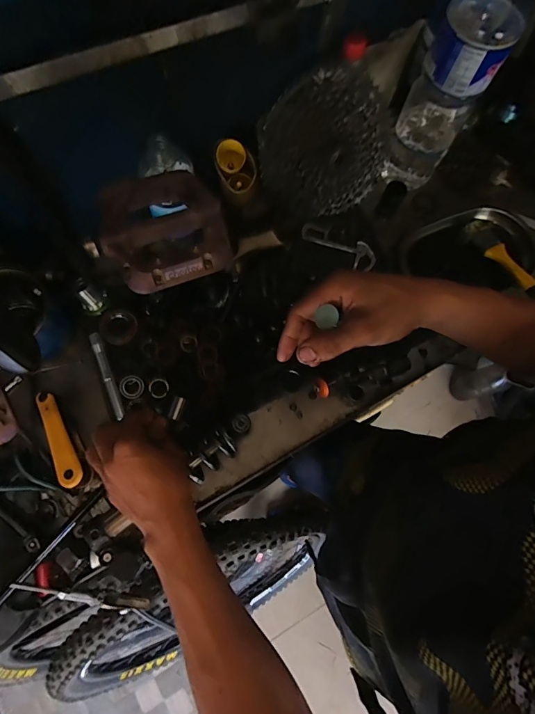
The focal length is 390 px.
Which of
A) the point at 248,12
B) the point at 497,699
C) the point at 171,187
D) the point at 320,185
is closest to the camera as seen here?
the point at 497,699

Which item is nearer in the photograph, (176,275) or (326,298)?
(176,275)

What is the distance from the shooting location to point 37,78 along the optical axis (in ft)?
1.15

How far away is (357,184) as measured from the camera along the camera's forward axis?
0.61 meters

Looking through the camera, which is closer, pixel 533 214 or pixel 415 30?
pixel 415 30

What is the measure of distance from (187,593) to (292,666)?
3.739ft

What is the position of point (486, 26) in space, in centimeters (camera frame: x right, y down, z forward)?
(27.2, -41.0, 47.9)

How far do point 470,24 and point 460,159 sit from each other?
0.735ft

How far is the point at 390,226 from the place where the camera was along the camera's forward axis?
645 millimetres

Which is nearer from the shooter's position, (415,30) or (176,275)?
(176,275)

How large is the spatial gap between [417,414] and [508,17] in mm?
1195

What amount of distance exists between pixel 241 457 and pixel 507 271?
1.596 ft

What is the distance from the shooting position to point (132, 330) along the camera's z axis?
0.56 m

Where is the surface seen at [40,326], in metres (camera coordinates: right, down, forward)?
(-0.289, -0.039, 0.493)

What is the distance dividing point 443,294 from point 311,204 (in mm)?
342

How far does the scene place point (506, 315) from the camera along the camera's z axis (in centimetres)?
34.8

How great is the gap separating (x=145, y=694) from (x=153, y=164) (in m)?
1.42

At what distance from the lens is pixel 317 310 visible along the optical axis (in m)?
0.35

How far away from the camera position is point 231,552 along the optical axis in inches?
27.34

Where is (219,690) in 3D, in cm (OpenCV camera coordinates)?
(-3.7, 25.5, 29.5)

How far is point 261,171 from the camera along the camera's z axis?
56.9 cm

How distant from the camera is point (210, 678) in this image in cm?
30.2

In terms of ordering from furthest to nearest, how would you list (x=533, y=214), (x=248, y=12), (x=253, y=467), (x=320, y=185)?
(x=533, y=214)
(x=320, y=185)
(x=253, y=467)
(x=248, y=12)
